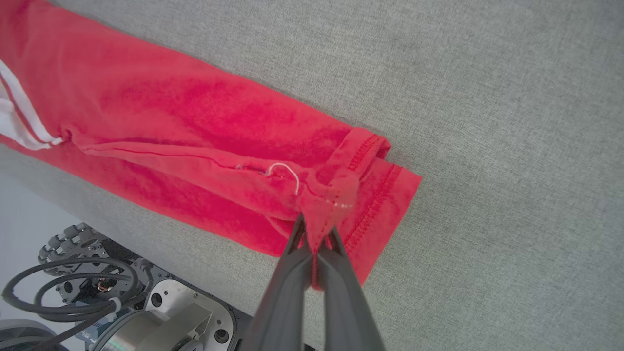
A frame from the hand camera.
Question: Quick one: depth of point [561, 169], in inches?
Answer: 5.5 inches

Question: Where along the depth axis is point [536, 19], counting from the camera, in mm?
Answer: 140 millimetres

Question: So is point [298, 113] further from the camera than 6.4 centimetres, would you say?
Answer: yes

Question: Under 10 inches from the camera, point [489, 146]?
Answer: yes

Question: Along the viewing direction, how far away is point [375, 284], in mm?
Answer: 166 millimetres

